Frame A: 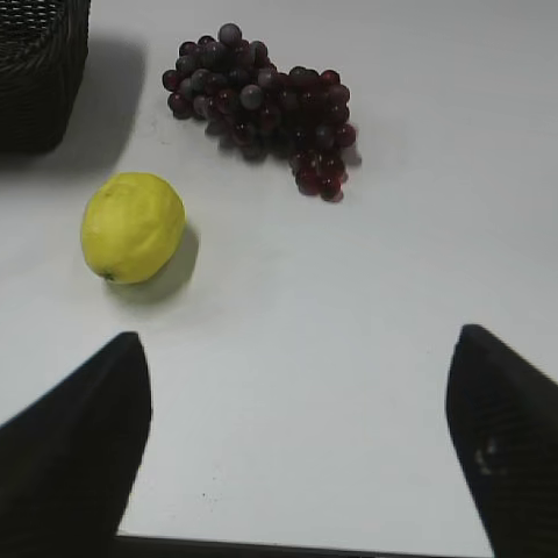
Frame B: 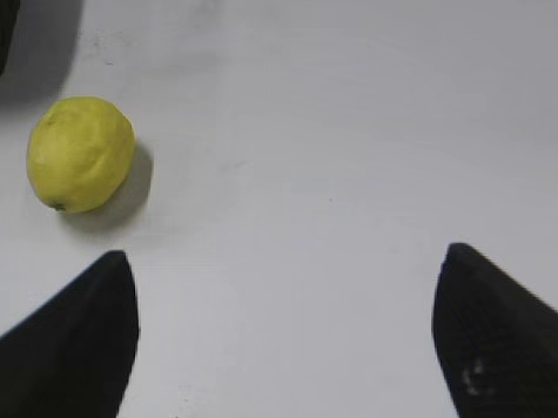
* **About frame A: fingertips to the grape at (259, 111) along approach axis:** 37 cm
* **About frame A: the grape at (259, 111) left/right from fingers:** left 3 cm
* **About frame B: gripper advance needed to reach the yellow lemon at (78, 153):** 24 cm
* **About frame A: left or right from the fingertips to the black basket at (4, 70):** left
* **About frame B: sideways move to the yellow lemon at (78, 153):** left 13 cm
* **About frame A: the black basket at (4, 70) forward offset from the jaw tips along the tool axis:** 33 cm
